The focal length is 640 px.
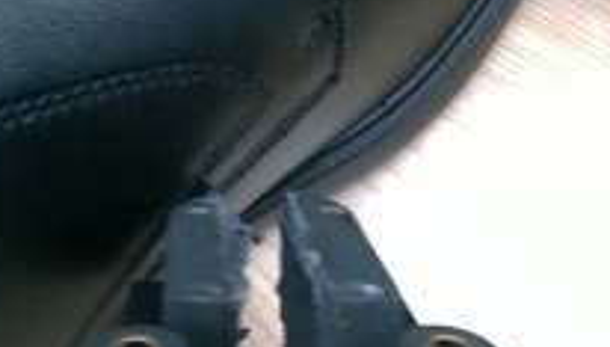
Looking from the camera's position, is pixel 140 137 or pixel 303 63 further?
pixel 303 63

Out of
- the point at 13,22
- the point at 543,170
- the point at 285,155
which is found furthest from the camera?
the point at 543,170

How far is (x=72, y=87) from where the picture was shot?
7.8cm

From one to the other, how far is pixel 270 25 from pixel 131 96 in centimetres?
2.6

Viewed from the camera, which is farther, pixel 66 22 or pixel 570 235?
pixel 570 235

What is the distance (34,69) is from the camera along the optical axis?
0.246 ft

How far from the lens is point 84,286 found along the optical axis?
3.66 inches

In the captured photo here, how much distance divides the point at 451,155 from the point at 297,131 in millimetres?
49

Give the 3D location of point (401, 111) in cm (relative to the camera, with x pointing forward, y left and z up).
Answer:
(16.4, -2.3, 1.5)

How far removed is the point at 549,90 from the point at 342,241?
3.95 inches

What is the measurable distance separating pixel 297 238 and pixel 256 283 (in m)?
0.06

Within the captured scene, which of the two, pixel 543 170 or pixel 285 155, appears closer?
pixel 285 155

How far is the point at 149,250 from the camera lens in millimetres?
103

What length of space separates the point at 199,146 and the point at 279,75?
19 mm

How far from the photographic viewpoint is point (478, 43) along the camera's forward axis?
0.563ft

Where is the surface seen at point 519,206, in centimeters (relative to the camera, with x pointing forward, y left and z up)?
(15.8, -4.9, -0.8)

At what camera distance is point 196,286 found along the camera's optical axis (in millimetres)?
76

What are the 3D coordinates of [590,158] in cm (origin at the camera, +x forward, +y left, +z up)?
(16.2, -6.5, 0.3)

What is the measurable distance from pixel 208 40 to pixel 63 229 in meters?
0.03

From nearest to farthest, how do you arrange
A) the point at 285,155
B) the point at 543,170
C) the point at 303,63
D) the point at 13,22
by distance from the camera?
the point at 13,22, the point at 303,63, the point at 285,155, the point at 543,170

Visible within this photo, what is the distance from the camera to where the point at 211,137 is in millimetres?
100

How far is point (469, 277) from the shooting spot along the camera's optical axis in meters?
0.15

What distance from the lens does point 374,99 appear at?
0.16 m
